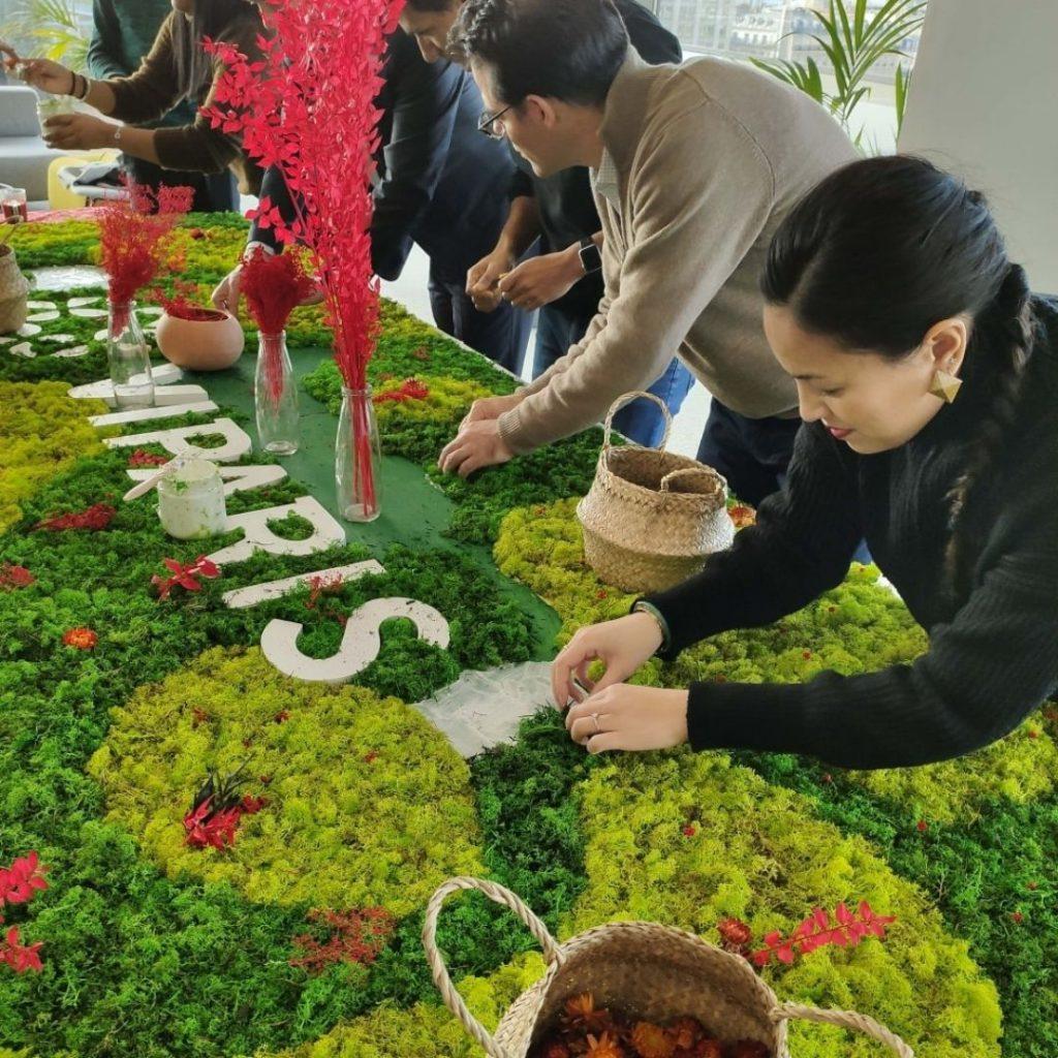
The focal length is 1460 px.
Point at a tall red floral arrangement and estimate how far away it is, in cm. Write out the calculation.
Location: (138, 237)
Endpoints: (111, 303), (163, 186)
Size in pixels = sqrt((163 - 111)**2 + (303 - 186)**2) = 128 px
Real size ~ 23.2 cm
Depth = focal length * real size / size in pixels = 1460 * 23.2 / 128 = 264.6 cm
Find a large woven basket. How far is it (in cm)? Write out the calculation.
Location: (651, 512)
Endpoints: (635, 394), (659, 590)
Size in pixels = sqrt((659 - 635)**2 + (590 - 394)**2) = 197 px
Real size ~ 29.4 cm
Depth = focal length * real size / size in pixels = 1460 * 29.4 / 197 = 217.9 cm
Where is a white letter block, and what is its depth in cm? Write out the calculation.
Location: (352, 642)
Endpoints: (270, 660), (443, 618)
Size in pixels = sqrt((443 - 270)**2 + (660 - 618)**2) = 178 px
Real size ~ 25.4 cm
Depth = focal length * real size / size in pixels = 1460 * 25.4 / 178 = 208.3 cm
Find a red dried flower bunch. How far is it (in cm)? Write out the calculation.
Location: (823, 933)
Endpoints: (752, 955), (894, 915)
Size in pixels = sqrt((894 - 752)**2 + (955 - 915)**2) = 148 px
Real size ~ 16.8 cm
Depth = focal length * real size / size in pixels = 1460 * 16.8 / 148 = 165.7 cm
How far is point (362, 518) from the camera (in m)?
2.418
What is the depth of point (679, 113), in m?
2.186
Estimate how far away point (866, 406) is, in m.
1.724
